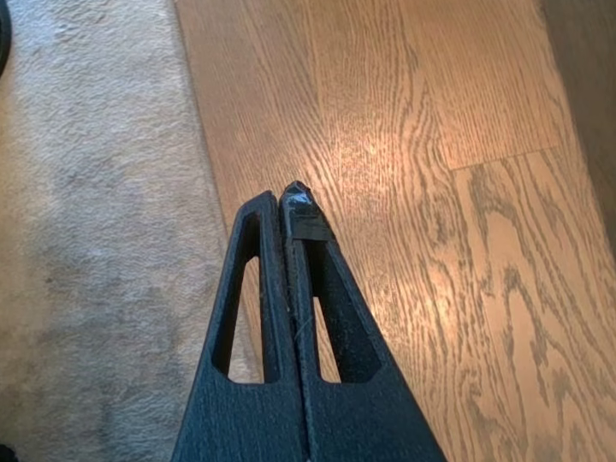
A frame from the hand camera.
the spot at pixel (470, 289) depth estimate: 66.0 centimetres
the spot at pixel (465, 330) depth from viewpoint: 65.7 centimetres
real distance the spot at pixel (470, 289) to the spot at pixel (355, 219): 15.4 centimetres
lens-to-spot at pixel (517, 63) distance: 67.5 centimetres
